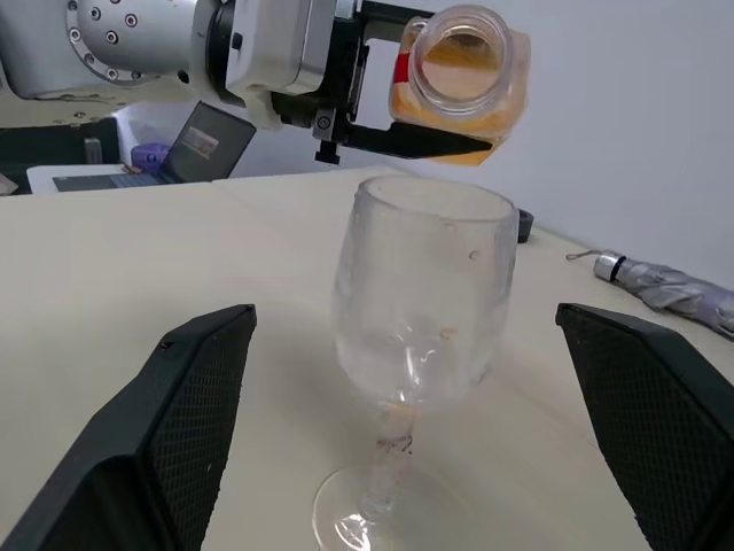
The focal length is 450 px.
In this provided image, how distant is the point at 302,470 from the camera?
259 millimetres

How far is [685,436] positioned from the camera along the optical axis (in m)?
0.064

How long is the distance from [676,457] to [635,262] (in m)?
0.563

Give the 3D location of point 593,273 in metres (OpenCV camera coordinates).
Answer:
(0.302, -0.005, 0.583)

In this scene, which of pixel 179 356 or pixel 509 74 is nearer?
pixel 179 356

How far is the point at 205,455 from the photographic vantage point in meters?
0.073

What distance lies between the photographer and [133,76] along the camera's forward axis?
0.761ft

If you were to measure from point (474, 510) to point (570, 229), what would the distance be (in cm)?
54.3

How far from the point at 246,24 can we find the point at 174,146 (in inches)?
40.05

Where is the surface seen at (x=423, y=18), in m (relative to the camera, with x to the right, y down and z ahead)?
(0.027, -0.113, 0.195)

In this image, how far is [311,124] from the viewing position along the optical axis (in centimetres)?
22.8

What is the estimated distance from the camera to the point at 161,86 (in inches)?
9.41

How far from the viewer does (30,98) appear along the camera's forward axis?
0.755ft

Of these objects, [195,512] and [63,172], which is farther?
[63,172]

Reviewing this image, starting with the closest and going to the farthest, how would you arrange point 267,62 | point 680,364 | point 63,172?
point 680,364 < point 267,62 < point 63,172

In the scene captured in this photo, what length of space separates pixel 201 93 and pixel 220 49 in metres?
0.029

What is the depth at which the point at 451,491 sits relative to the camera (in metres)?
0.259

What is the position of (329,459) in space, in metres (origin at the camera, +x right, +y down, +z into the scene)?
(-0.018, 0.108, 0.268)

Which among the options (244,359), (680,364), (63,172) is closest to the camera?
(680,364)

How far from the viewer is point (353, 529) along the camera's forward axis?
230 millimetres

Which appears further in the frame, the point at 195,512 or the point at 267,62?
the point at 267,62

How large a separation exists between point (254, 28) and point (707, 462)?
0.181 metres
